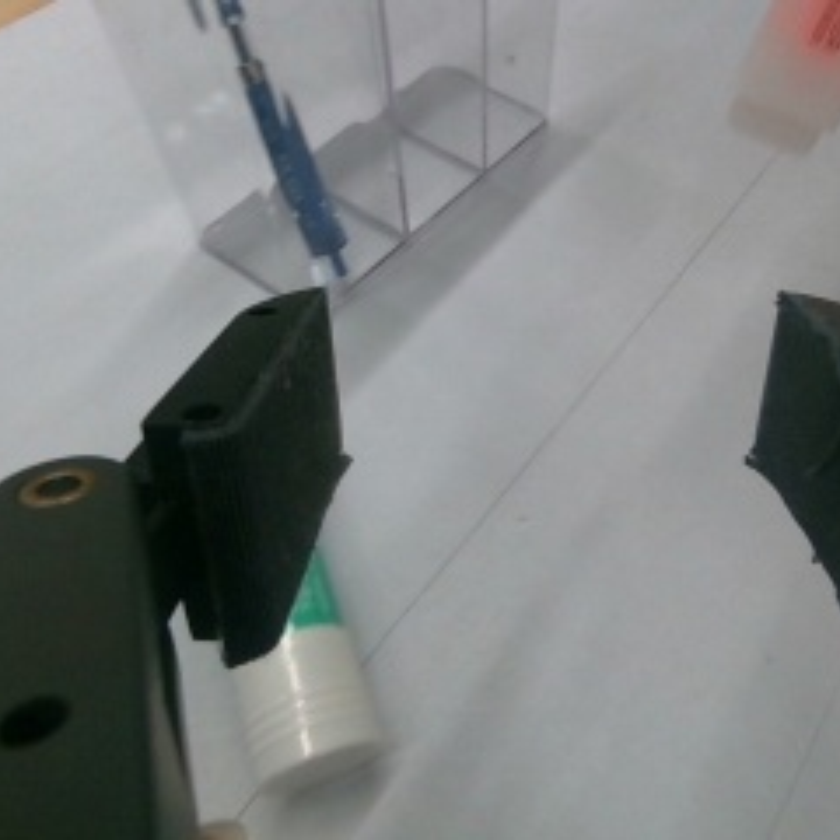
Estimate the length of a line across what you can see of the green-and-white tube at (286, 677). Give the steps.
True size ~ 2.4 cm
Edges: (238, 695), (353, 653)
Size in pixels = sqrt((353 - 238)**2 + (695 - 653)**2) = 122 px
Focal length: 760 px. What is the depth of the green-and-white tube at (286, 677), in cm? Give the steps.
Distance from the camera = focal length * true size / size in pixels = 760 * 2.4 / 122 = 15.0 cm
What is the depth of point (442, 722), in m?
0.170
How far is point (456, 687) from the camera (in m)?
0.174
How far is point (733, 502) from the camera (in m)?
0.202
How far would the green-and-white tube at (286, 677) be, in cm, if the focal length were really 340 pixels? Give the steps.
Distance from the camera = focal length * true size / size in pixels = 340 * 2.4 / 122 = 6.7 cm
